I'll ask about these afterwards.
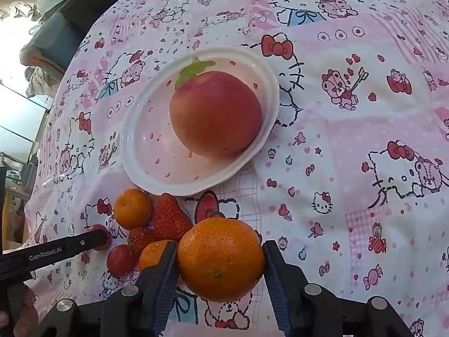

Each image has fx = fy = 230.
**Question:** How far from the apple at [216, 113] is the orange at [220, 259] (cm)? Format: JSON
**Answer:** {"estimate_cm": 12.0}

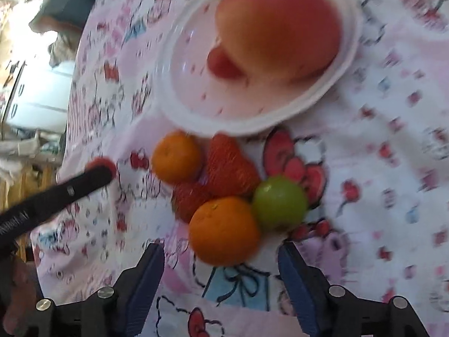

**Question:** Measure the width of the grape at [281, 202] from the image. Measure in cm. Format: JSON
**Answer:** {"estimate_cm": 3.1}

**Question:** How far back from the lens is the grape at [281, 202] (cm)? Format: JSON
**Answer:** {"estimate_cm": 11.8}

